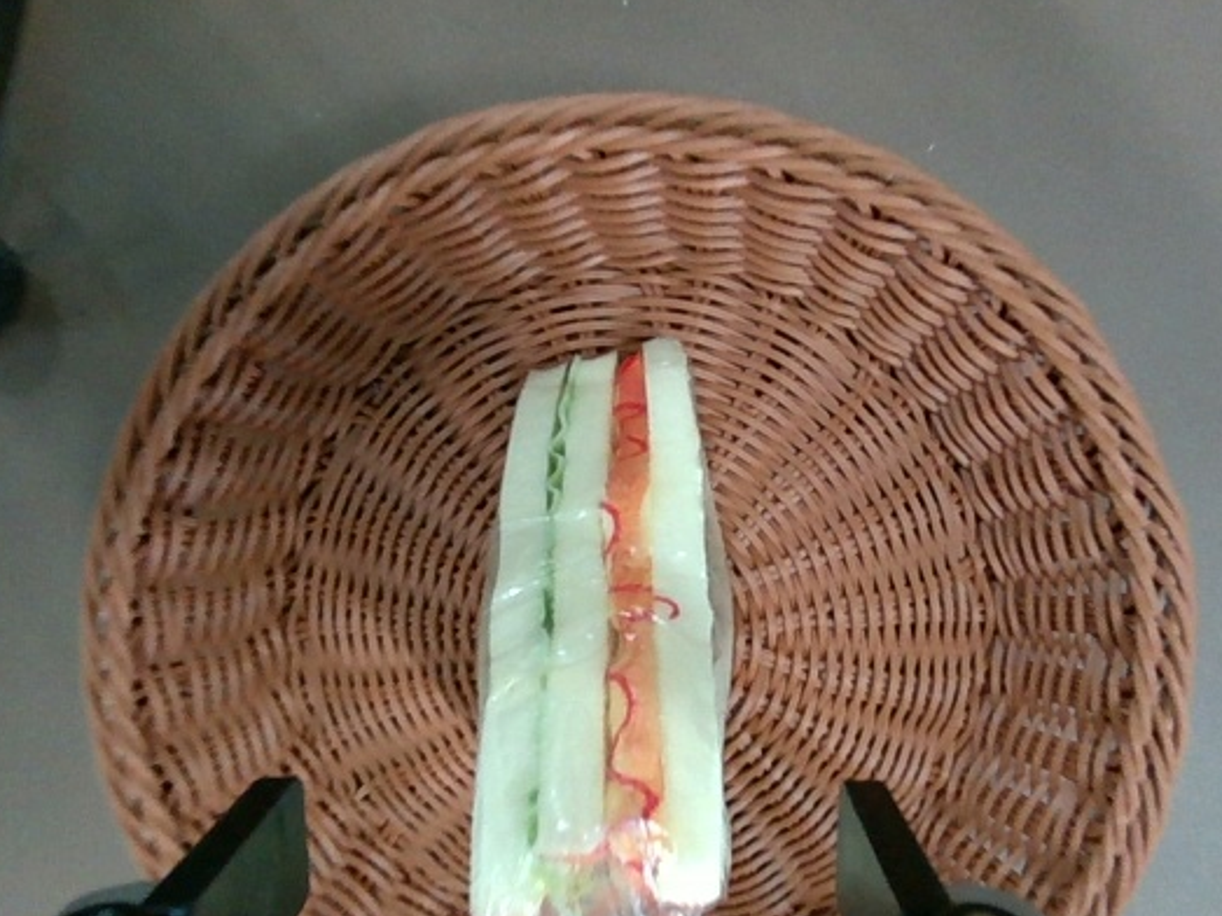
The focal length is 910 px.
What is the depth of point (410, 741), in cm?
28.1
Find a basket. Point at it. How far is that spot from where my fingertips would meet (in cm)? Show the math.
Where the fingertips would meet: pixel (579, 793), depth ≈ 16.3 cm
Basket: pixel (942, 515), depth ≈ 27.3 cm
Forward = object depth - fingertip depth = 27.3 - 16.3 = 11.0 cm
Right of the fingertips ≈ 10.1 cm
Down from the fingertips ≈ -4.9 cm
Straight-line distance = √(forward² + right² + down²) = √(11.0² + 10.1² + (-4.9)²) = 15.7 cm
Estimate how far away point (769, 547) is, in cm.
27.9
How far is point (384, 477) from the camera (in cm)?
27.4
